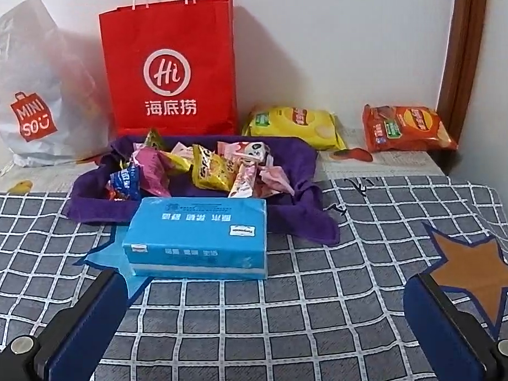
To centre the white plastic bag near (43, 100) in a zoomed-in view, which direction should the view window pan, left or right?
Left
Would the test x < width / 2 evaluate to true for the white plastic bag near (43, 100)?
Yes
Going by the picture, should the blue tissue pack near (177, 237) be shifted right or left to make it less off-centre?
Right
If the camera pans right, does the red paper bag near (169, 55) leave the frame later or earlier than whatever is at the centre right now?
Earlier
